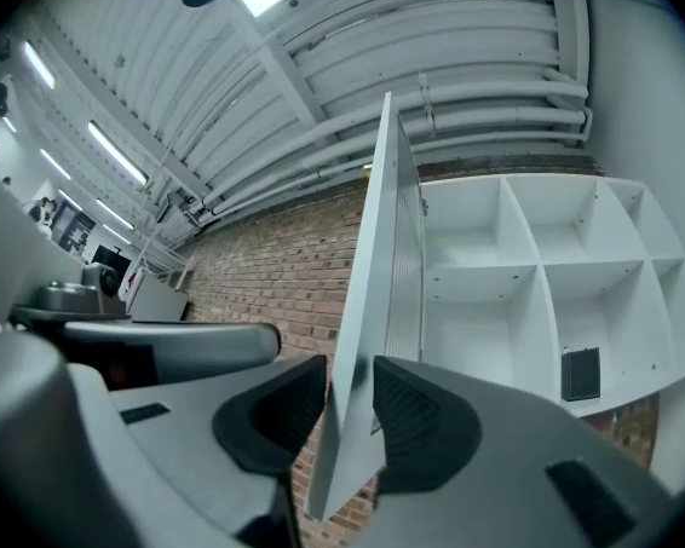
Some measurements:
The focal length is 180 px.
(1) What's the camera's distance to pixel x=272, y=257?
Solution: That's 126.2cm.
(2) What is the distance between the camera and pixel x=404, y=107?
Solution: Roughly 72.8cm.
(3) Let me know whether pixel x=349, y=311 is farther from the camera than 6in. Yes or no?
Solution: no
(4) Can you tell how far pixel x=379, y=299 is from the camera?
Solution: About 13.0cm.
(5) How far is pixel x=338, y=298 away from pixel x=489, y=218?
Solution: About 72.4cm.
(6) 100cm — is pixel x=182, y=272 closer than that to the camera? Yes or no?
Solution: no
